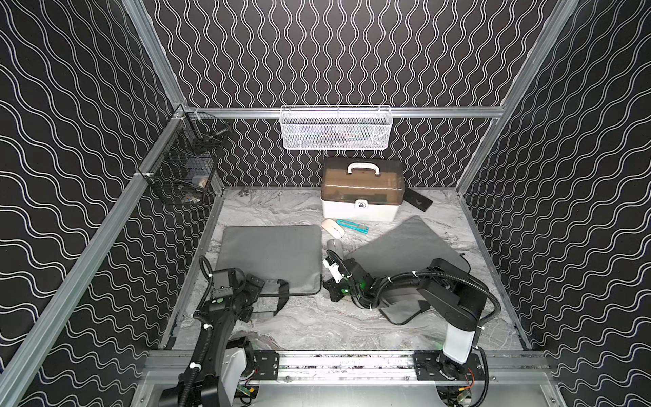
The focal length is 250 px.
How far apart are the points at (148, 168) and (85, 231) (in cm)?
23.9
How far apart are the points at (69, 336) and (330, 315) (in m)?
0.65
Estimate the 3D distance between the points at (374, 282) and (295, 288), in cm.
29.5
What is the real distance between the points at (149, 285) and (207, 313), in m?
0.33
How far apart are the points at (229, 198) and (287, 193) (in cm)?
27.2
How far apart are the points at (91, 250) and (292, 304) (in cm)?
56.4
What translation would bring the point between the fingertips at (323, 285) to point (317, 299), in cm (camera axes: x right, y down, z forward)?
-2.1, 4.4, -2.6
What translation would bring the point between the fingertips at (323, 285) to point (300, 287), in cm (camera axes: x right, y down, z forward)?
-8.0, -0.2, -3.3
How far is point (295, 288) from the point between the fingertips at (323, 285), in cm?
10.0
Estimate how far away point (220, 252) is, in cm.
97.9
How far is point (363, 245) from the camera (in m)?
1.03
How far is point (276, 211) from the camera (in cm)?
114.0
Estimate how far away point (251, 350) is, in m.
0.69
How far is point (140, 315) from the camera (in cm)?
73.9
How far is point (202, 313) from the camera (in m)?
0.58
